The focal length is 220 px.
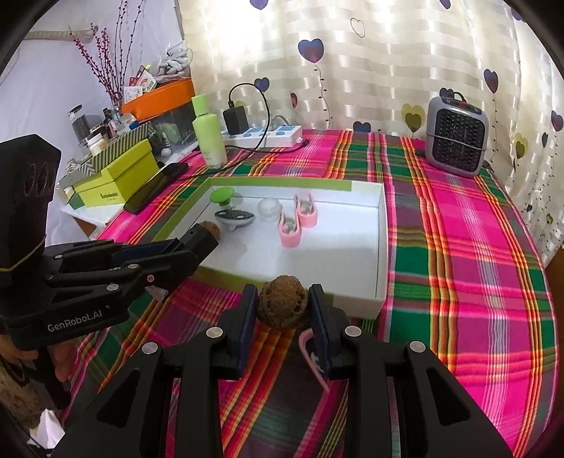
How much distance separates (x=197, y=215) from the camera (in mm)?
289

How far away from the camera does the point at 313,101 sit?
462mm

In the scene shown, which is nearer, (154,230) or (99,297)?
(99,297)

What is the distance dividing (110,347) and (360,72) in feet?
2.129

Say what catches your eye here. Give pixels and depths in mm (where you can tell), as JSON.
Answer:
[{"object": "small grey heater", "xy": [457, 141]}, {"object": "carved walnut", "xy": [282, 303], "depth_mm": 101}]

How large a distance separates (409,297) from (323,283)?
81 mm

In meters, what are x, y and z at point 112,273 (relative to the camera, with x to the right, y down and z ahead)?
(-0.094, 0.021, 0.094)

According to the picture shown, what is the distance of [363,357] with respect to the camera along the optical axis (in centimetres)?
6.2

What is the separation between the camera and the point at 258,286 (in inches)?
6.57

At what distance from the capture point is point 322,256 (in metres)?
0.211

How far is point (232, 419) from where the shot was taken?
0.114 meters

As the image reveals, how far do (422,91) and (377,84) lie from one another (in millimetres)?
111

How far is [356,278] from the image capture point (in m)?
0.186

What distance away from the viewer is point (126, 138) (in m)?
0.387

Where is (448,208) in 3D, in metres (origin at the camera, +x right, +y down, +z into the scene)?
(0.227, -0.038, 0.228)

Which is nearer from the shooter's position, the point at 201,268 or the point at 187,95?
the point at 201,268

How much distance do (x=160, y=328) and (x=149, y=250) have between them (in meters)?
0.087

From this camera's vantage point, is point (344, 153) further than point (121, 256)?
Yes
